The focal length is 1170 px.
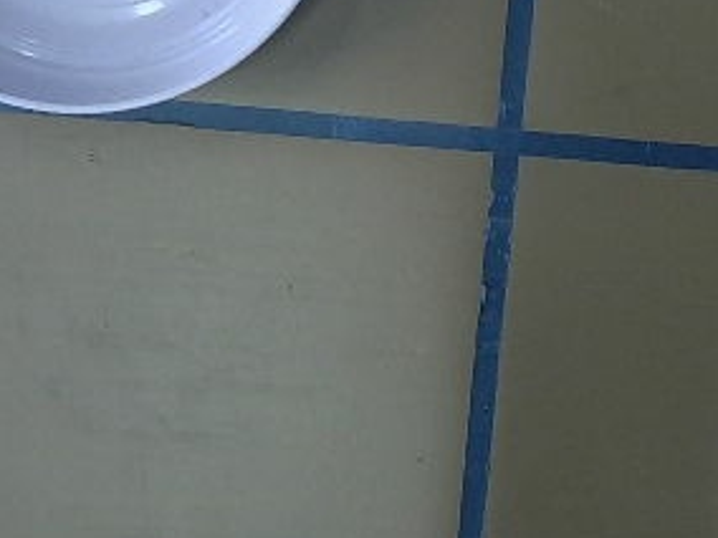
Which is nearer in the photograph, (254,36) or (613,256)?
(254,36)

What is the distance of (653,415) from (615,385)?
20mm

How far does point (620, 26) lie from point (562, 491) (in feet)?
0.609

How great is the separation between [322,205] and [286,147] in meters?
0.026

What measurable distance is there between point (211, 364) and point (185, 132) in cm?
9.3

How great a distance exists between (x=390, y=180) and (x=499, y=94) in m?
0.054

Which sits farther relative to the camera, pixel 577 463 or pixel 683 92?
pixel 577 463

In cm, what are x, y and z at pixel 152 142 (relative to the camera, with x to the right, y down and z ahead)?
(-8.0, -4.9, 45.8)

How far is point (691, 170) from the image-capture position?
0.441 meters

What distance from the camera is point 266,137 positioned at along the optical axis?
454mm

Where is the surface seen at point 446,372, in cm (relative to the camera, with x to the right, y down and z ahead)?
(3.5, 4.1, 46.6)

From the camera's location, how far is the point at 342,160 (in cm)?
45.3

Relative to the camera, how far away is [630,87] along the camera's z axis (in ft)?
1.434

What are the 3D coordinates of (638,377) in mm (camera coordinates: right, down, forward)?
(110, 43, 460)

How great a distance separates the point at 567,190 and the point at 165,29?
0.541 ft

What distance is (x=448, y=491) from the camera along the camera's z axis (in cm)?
47.6

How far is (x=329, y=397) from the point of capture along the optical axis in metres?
0.473

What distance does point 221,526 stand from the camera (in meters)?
0.487

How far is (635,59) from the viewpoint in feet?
1.427

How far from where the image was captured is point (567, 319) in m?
0.458
